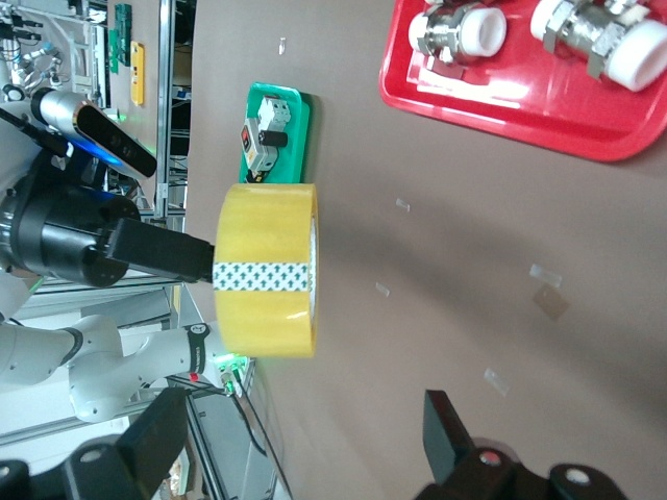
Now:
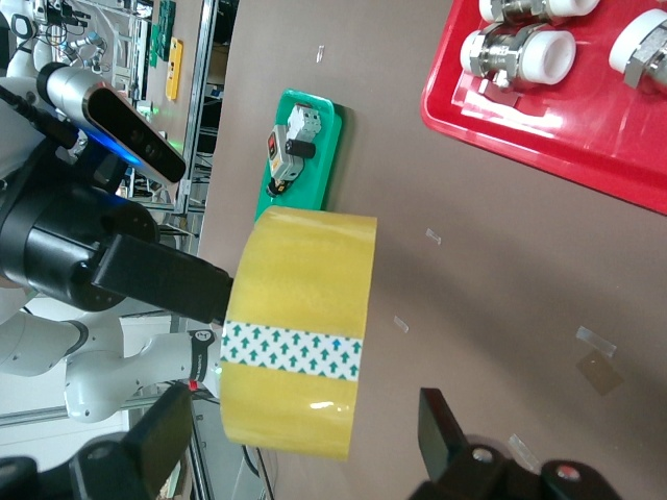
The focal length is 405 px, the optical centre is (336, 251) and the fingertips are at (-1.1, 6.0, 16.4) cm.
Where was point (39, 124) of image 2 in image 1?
[39, 139]
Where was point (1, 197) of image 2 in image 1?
[13, 202]
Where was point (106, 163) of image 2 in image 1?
[89, 166]
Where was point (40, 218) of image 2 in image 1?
[49, 215]
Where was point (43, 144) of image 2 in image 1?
[40, 155]
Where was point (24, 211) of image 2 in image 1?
[35, 211]
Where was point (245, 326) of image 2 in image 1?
[228, 264]
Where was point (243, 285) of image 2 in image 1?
[222, 239]
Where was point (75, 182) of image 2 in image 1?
[68, 185]
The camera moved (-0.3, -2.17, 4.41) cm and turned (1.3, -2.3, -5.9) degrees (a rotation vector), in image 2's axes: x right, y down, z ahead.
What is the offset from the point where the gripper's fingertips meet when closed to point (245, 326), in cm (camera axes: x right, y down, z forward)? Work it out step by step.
Match in image 1: (228, 264)
Lens distortion: small
With the camera's turn undone = (228, 264) rotated by (-1.3, 2.3, 5.9) degrees = (244, 263)
Shift in y = 263 − 326 = -63 px
Pixels from centre = 263 − 251 = 12 px
Depth = (focal length × move down − pixels from centre × move ahead) ÷ shift = (405 × (-2.17) − 12 × 4.41) ÷ (-63) = (-878.85 − 52.92) ÷ (-63) = -931.77 ÷ (-63) = 14.8 cm
Right of the camera = (x − centre x) × depth ÷ focal length = (245 − 336) × 14.8 ÷ 405 = -3.3 cm
Down from the camera = (y − centre y) × depth ÷ focal length = (326 − 251) × 14.8 ÷ 405 = 2.7 cm
From the fingertips = (right, down, depth) − fingertips = (-3.3, 2.7, 14.8) − (-1.1, 6.0, 16.4) = (-2.2, -3.3, -1.6) cm
If I closed now, would that point be between the fingertips? no
